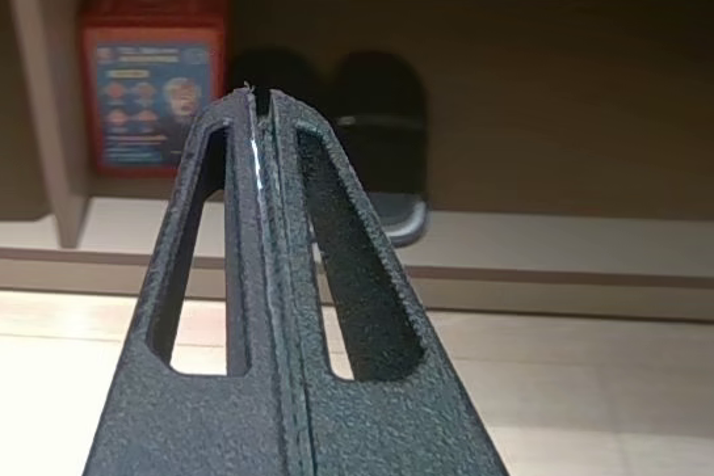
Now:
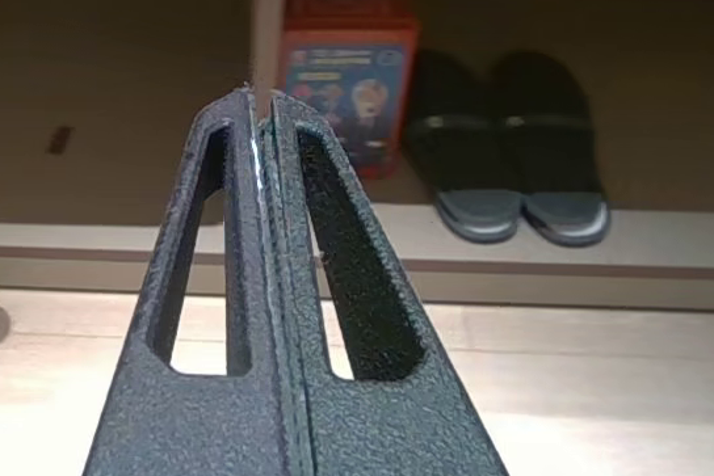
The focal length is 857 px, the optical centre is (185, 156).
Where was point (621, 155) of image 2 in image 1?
[454, 156]
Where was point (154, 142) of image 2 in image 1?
out of view
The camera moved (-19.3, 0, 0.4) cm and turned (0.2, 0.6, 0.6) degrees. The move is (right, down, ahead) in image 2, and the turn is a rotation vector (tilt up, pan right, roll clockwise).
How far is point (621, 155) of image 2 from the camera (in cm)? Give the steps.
In image 1: (454, 156)
Lens distortion: small
Without the rotation = (454, 156) rotated by (-0.2, -0.6, -0.6) degrees = (444, 156)
Disparity in x = 444 - 621 = -177 px
Pixels from centre = 444 - 185 = 259 px
Depth = (focal length * move right - pixels from centre * move ahead) / disparity = (857 * (-19.3) - 259 * 0.4) / (-177) = (-16540.1 - 103.6) / (-177) = -16643.7 / (-177) = 94.0 cm
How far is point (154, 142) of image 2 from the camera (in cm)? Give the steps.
In image 1: out of view, so can't triangulate
Estimated depth ≈ 96.1 cm
